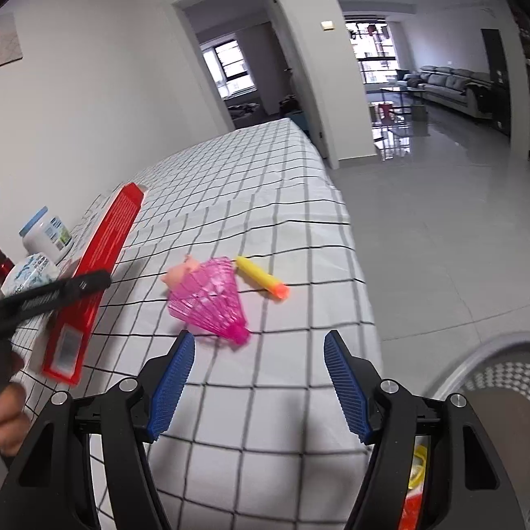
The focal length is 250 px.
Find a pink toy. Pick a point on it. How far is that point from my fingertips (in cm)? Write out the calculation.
Where the fingertips would meet: at (260, 347), depth: about 12.9 cm
Pink toy: at (175, 274), depth: about 25.2 cm
Forward = object depth - fingertip depth = 25.2 - 12.9 = 12.3 cm
Right of the fingertips: about -8.9 cm
Down from the fingertips: about -4.0 cm
Total distance = sqrt(forward^2 + right^2 + down^2) = sqrt(12.3^2 + (-8.9)^2 + (-4.0)^2) = 15.7 cm
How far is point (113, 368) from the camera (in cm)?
21.7
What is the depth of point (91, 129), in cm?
81.3
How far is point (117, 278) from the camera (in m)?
0.344
